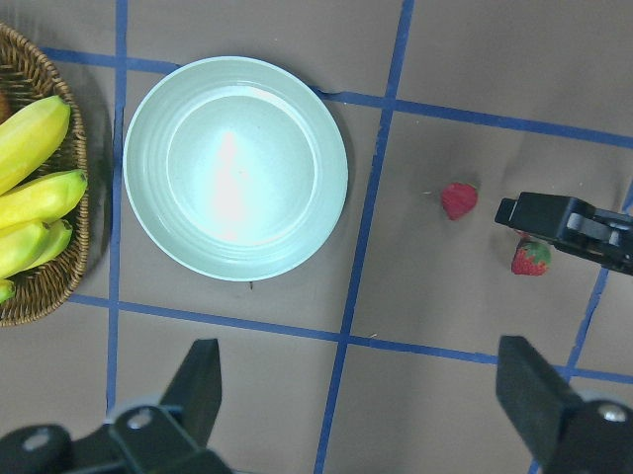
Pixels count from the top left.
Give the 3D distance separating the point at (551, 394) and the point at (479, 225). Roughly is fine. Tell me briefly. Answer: Estimated: 0.34 m.
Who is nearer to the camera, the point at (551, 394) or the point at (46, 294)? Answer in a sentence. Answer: It looks like the point at (551, 394) is nearer.
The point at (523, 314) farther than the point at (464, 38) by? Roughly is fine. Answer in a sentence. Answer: It's 0.07 m farther away.
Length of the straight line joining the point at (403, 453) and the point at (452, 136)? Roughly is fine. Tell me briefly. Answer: Around 0.35 m.
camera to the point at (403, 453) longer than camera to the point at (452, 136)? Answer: Yes
